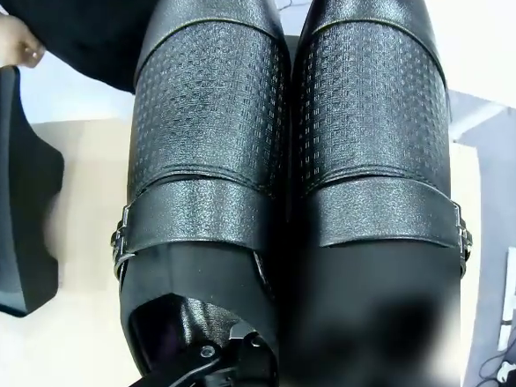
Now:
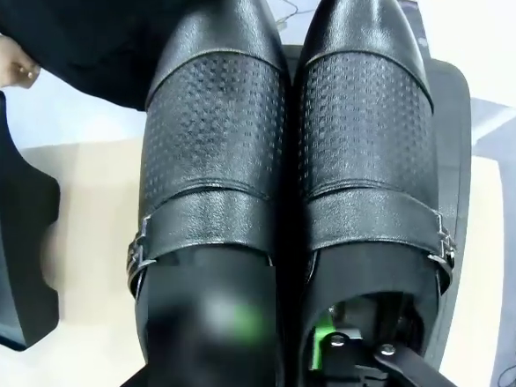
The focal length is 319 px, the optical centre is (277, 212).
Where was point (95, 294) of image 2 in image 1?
[95, 263]
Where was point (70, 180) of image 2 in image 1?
[75, 154]
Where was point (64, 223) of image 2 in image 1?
[67, 196]
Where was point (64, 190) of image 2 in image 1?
[68, 164]
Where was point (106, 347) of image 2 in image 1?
[103, 314]
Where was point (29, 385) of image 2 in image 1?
[25, 357]
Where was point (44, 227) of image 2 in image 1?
[48, 199]
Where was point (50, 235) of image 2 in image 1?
[53, 207]
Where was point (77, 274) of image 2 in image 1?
[77, 244]
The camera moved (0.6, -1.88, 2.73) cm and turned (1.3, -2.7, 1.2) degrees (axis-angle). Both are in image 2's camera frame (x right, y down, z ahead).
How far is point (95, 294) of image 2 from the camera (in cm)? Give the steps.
Match in image 1: (95, 263)
Lens distortion: too large to triangulate
Depth by eye ≈ 28.4 cm
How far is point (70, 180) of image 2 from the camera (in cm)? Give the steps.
Match in image 1: (75, 154)
Lens distortion: too large to triangulate
Depth by eye ≈ 29.9 cm
